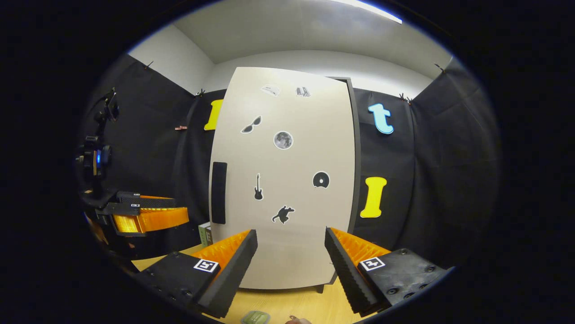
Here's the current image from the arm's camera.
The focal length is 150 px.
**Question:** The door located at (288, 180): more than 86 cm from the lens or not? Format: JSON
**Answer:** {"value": false}

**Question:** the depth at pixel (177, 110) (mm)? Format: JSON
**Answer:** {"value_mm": 804}

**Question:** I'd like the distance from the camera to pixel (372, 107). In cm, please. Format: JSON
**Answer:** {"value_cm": 88}

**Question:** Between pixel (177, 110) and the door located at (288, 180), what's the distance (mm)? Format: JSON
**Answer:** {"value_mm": 1120}

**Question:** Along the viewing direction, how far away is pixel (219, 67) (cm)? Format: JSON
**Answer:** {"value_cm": 122}

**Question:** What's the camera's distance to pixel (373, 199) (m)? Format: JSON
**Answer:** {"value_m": 0.81}

